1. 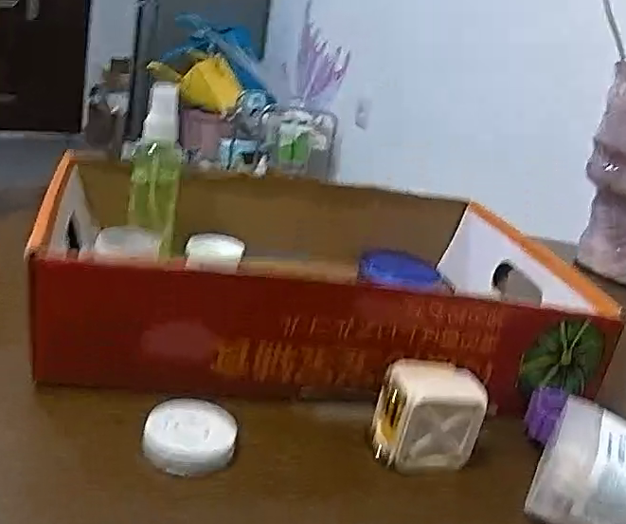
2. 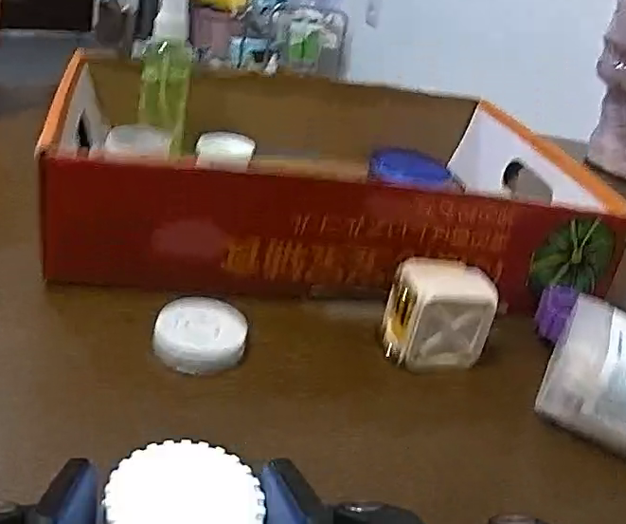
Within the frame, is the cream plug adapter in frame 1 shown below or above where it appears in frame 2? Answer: below
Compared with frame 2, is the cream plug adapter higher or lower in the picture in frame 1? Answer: lower
